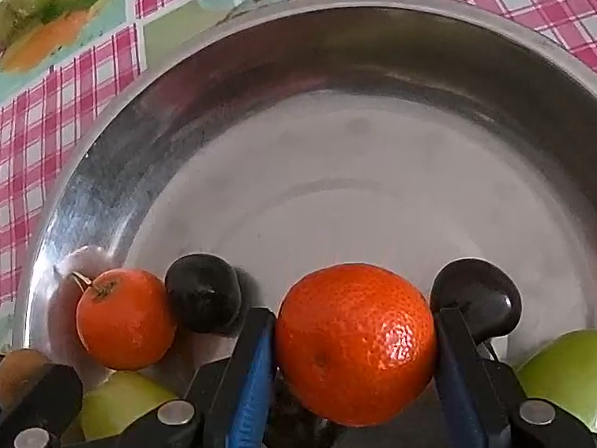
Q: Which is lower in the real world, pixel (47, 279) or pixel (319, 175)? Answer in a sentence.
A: Pixel (319, 175) is lower.
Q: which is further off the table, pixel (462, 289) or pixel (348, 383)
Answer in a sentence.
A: Pixel (348, 383) is higher.
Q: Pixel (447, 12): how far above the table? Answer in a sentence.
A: It's 31 millimeters up.
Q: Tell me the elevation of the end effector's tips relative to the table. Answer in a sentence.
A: The tips are 27 millimeters up.
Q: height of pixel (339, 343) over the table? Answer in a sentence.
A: Its height is 57 millimeters.
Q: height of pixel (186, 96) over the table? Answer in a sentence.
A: Its height is 20 millimeters.
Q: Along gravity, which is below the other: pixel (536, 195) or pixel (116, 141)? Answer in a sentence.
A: It's pixel (536, 195).
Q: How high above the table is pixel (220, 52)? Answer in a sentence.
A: Its height is 27 millimeters.
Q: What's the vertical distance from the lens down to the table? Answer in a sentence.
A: It's 159 millimeters up.
